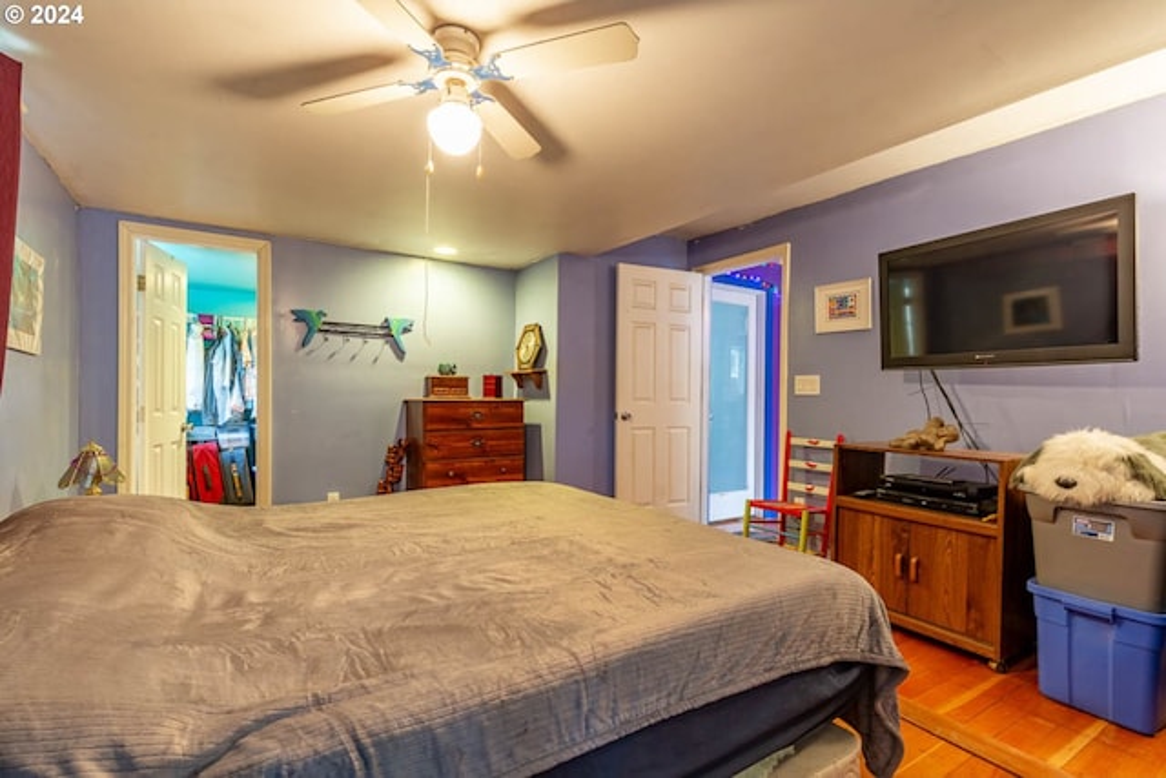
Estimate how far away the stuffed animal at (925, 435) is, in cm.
245.5
